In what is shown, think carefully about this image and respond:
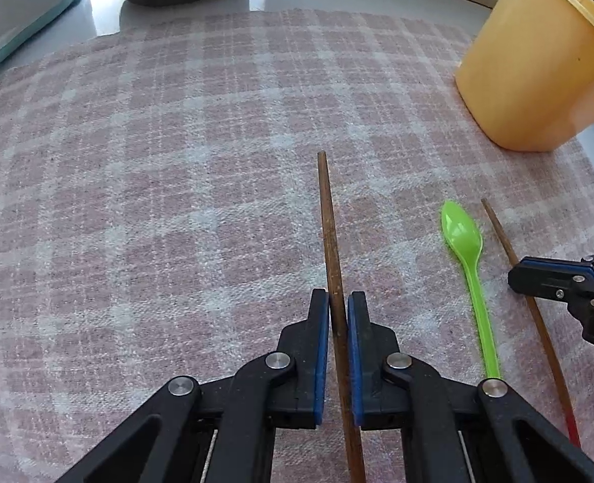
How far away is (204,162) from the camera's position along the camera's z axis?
0.523 feet

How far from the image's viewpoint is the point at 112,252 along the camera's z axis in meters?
0.136

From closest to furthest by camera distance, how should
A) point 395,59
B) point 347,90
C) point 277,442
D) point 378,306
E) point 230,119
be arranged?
point 277,442
point 378,306
point 230,119
point 347,90
point 395,59

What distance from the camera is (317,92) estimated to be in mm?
188

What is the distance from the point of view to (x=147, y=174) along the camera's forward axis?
0.152 metres

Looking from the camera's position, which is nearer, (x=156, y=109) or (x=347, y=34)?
(x=156, y=109)

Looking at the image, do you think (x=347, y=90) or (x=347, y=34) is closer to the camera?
(x=347, y=90)

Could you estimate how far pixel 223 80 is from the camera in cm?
18.1

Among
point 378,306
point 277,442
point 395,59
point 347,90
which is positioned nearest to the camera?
point 277,442

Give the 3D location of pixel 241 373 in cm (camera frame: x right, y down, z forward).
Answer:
(-1.5, 3.5, 7.6)

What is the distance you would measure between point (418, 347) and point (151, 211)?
15.1cm

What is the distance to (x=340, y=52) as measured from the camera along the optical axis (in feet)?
0.681

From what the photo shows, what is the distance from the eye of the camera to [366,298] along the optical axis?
14.8cm

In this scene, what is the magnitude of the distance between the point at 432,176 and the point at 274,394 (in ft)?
0.524

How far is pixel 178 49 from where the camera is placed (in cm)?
18.7

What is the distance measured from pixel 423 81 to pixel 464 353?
8.02 inches

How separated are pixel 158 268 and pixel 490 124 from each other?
24.2 cm

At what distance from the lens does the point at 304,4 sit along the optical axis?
23.2 centimetres

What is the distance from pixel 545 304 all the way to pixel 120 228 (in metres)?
0.264

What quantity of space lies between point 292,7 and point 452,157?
0.651 ft

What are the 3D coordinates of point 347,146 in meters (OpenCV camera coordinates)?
(0.029, -0.056, 0.177)

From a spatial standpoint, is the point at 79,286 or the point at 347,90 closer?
the point at 79,286

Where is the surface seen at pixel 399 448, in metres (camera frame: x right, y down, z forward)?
(0.047, 0.104, 0.123)
